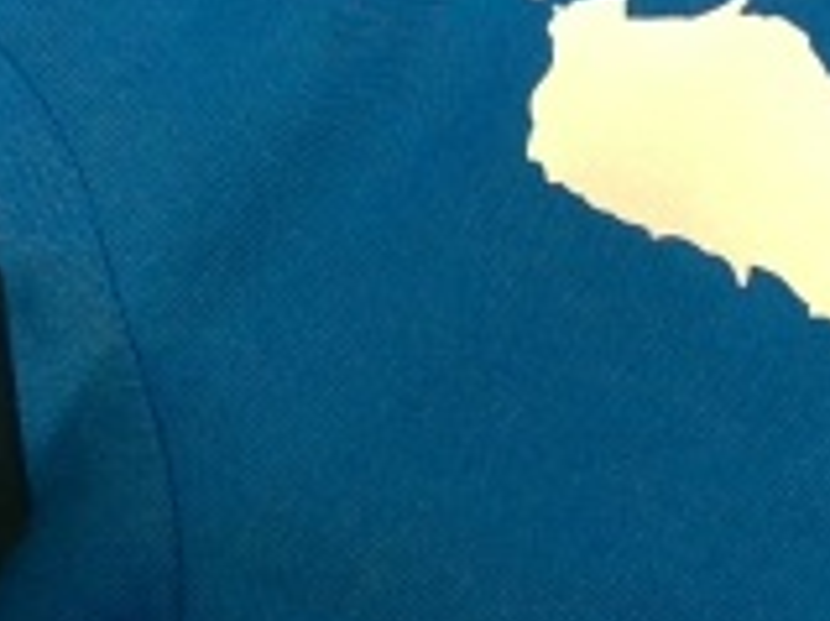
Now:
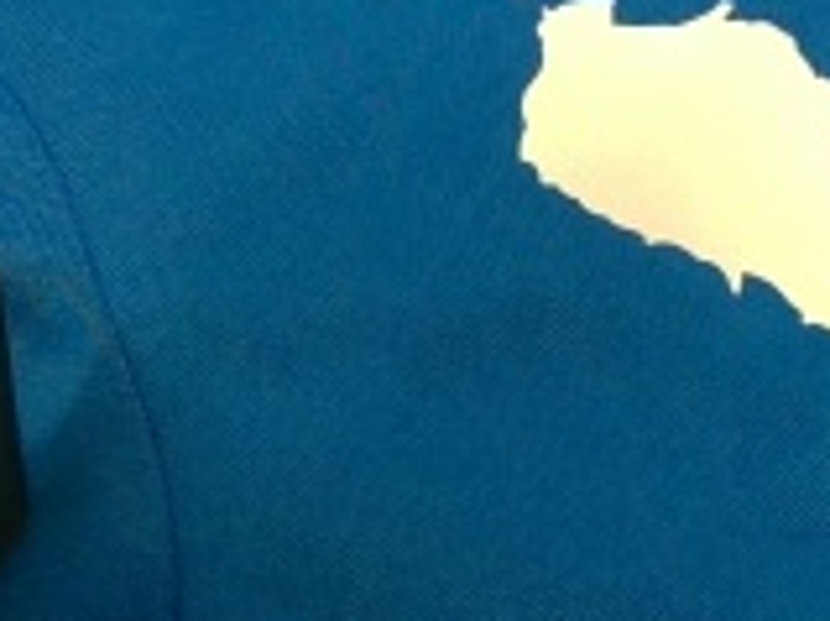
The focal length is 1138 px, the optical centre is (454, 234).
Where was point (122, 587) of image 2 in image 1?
moved
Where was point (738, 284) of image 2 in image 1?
moved
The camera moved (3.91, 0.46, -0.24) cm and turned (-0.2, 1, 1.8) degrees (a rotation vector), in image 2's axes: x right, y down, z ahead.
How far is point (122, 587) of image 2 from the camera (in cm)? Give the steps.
In image 1: it moved, so can't triangulate
Estimated depth ≈ 8.4 cm
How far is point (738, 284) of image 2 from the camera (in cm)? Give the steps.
In image 1: it moved, so can't triangulate
Estimated depth ≈ 9.3 cm
